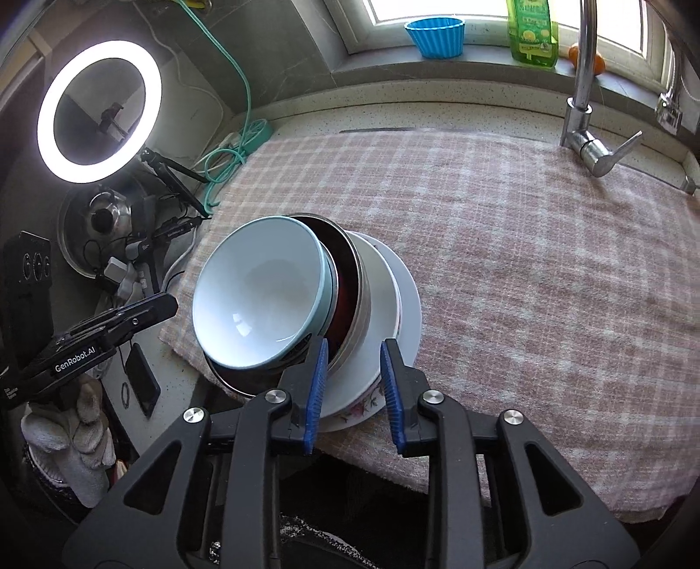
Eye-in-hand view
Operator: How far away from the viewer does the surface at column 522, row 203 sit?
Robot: 248 millimeters.
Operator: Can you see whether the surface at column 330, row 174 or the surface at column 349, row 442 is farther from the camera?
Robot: The surface at column 330, row 174.
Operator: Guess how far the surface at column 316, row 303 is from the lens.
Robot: 146 millimeters.
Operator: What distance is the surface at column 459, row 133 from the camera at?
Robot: 326 millimeters.
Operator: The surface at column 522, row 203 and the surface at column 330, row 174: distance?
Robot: 258 millimeters.
